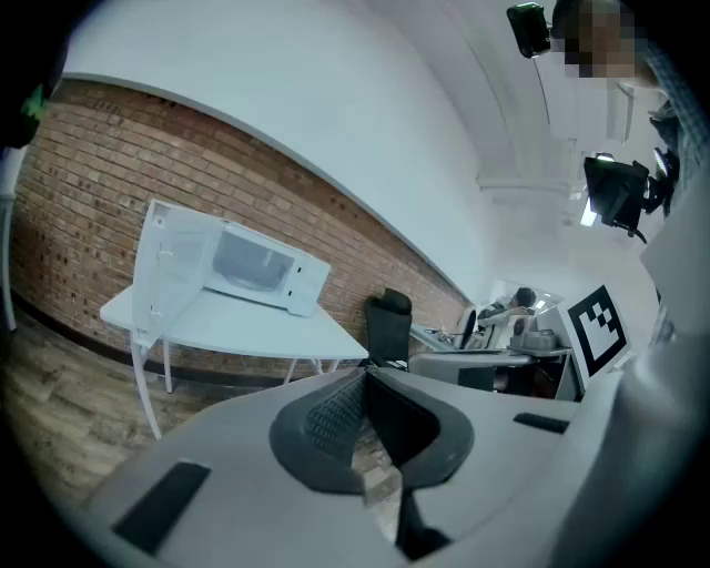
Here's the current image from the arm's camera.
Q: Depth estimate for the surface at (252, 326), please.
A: ~0.46 meters
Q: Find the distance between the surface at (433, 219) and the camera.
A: ~1.38 meters
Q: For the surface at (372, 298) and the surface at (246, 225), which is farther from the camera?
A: the surface at (372, 298)
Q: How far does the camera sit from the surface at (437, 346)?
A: ~1.48 meters
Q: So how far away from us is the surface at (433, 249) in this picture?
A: ~1.49 meters
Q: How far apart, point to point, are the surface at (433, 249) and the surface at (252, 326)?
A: ~1.52 meters
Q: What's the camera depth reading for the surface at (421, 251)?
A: ~1.41 meters
